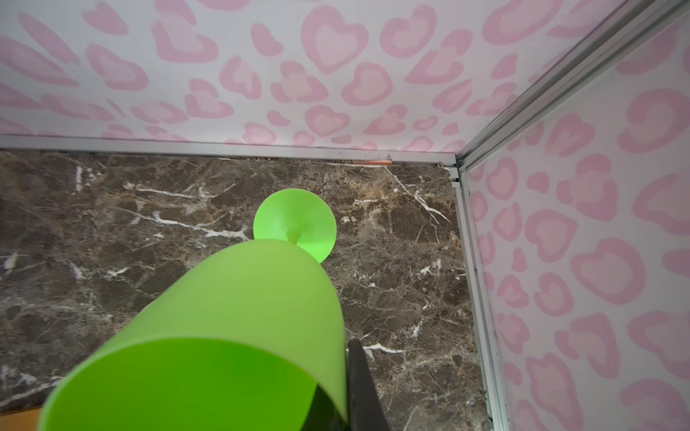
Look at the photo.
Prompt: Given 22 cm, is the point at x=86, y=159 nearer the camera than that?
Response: no

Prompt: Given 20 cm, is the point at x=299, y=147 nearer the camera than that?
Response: no

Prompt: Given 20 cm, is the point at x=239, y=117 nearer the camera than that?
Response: no

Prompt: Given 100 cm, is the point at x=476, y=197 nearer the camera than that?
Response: yes

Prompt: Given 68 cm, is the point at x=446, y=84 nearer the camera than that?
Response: yes

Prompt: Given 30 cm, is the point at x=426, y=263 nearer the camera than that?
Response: no

